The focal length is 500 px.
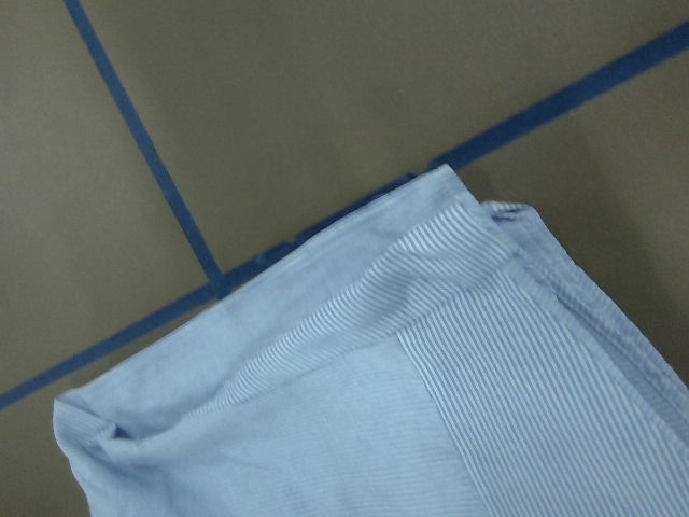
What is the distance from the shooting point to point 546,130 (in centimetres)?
21.3

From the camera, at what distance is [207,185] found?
277 mm

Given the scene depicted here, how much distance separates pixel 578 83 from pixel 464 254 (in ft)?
0.28

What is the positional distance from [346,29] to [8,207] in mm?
257

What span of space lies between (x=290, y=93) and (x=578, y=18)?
133mm

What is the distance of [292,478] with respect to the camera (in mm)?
278

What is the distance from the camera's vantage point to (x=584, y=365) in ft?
0.65

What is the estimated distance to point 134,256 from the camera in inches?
11.92

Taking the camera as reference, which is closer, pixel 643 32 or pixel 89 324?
pixel 643 32

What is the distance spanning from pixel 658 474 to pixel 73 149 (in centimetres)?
34.4

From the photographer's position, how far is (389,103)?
23.5cm

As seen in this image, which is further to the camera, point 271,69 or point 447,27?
point 271,69

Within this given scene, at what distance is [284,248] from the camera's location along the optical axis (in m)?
0.27

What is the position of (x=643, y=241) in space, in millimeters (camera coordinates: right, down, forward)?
(124, -6, 207)

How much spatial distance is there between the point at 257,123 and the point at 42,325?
0.705ft

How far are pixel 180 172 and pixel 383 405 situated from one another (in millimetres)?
169

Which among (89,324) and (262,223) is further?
(89,324)

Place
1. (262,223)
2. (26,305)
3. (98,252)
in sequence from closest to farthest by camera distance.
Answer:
(262,223) → (98,252) → (26,305)

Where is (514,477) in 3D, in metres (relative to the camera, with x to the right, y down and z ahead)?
(0.074, 0.098, 0.220)

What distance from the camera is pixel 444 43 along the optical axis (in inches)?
8.73

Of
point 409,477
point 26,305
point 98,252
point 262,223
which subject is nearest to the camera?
point 409,477

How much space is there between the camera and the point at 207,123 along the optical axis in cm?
27.0

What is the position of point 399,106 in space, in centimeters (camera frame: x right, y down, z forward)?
(2.5, -7.1, 23.3)
